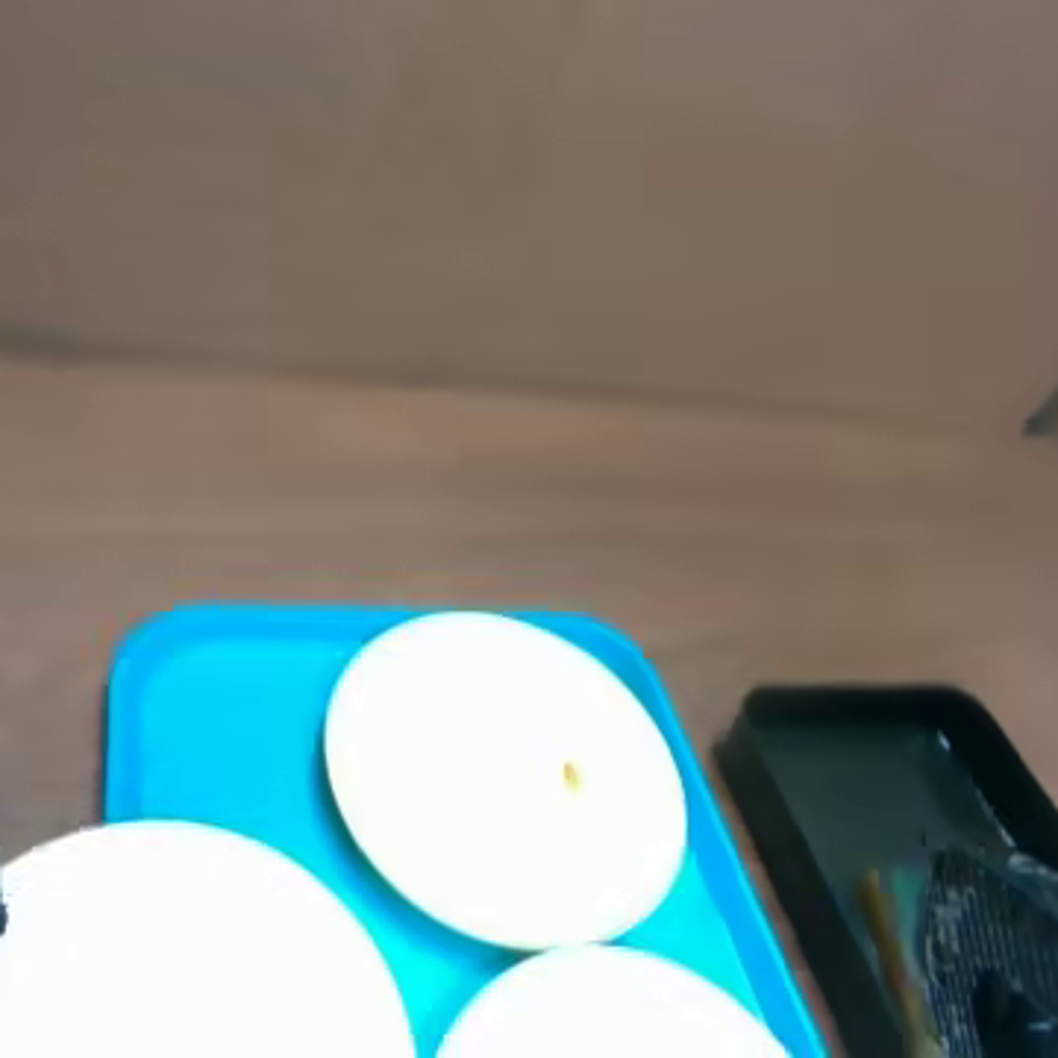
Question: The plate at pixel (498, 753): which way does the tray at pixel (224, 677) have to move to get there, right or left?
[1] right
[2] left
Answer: 1

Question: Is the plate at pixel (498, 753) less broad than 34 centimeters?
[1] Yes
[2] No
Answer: 1

